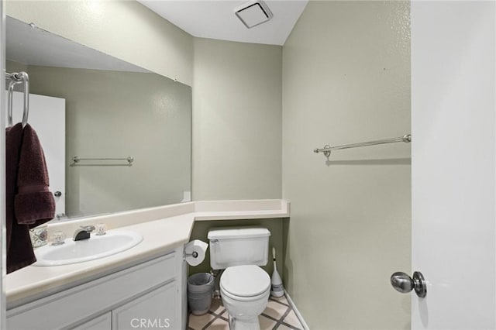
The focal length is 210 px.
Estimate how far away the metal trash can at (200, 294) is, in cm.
174.6
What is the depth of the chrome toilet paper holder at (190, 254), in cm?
139.9
